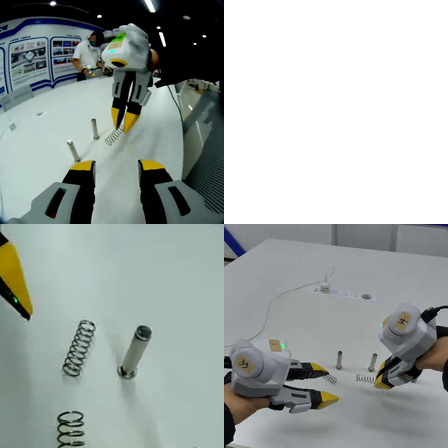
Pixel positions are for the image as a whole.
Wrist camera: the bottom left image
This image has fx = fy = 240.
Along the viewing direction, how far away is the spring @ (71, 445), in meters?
About 0.159m.
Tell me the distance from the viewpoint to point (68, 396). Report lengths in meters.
About 0.185m.
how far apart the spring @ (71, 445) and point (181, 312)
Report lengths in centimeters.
Around 18.2cm, point to point.
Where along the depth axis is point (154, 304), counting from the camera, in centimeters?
25.9cm, roughly.
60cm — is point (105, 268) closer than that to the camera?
Yes
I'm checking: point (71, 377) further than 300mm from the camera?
No
